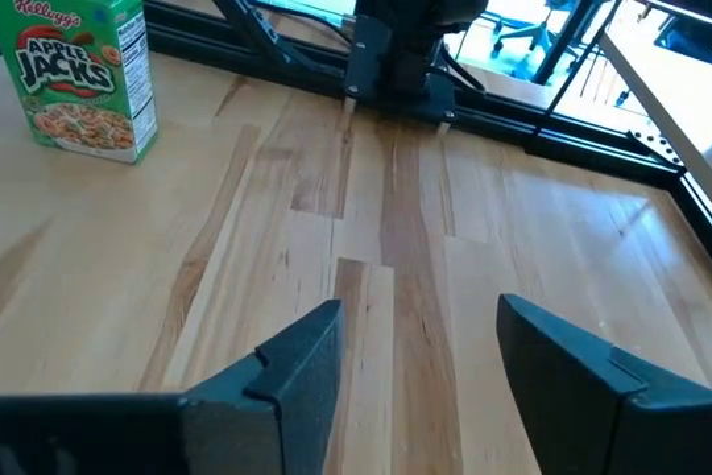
1. Distance from the jaw tips to the green cereal box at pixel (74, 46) along the approach axis?
That'd be 192 mm.
2. Going by the picture from the wrist, should the gripper shift up or shift down to point at the green cereal box?
Go up to aim at the green cereal box.
3. How far must I translate sideways so my jaws align with the green cereal box?
I'd say 205 mm left.
